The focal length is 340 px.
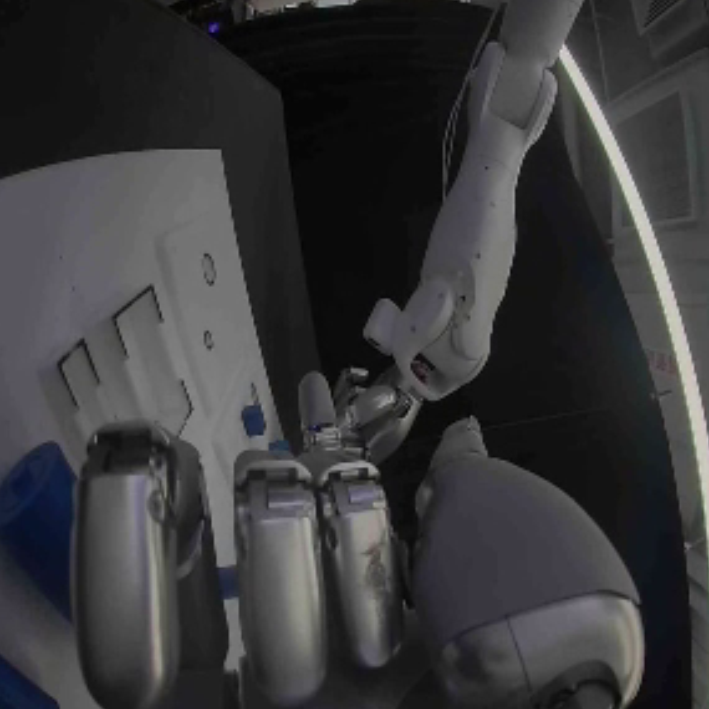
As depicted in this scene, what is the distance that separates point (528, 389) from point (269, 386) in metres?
0.793

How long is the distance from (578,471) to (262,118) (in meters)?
1.062

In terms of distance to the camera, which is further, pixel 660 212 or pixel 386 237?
pixel 660 212

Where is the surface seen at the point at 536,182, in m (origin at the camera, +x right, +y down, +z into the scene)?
(0.662, -0.550, 1.104)

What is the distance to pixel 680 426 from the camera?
1.508 metres

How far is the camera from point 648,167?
170.6cm

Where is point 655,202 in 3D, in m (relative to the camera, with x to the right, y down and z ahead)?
(2.069, -0.982, 1.695)

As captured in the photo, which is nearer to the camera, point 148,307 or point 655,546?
point 148,307

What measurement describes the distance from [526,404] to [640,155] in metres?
2.221

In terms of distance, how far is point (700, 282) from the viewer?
1419 millimetres

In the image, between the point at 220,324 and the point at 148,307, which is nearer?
the point at 148,307

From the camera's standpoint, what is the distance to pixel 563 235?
103.9 cm

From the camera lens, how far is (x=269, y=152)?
54.9 cm

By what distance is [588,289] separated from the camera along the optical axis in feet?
3.199

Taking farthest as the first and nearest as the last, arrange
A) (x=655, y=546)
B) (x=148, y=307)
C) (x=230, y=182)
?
(x=655, y=546) > (x=230, y=182) > (x=148, y=307)

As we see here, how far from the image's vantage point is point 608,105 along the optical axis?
1.961 m

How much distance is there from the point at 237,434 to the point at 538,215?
1.171 meters

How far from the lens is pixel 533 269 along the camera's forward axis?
1004mm

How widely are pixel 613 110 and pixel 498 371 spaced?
2.486 m

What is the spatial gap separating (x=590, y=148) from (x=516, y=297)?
1.997 metres

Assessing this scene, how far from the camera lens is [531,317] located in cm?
96.4

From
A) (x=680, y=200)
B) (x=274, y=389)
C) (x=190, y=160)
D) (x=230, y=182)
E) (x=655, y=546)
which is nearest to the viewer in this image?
(x=190, y=160)

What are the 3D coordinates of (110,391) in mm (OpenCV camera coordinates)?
(-115, 9, 136)
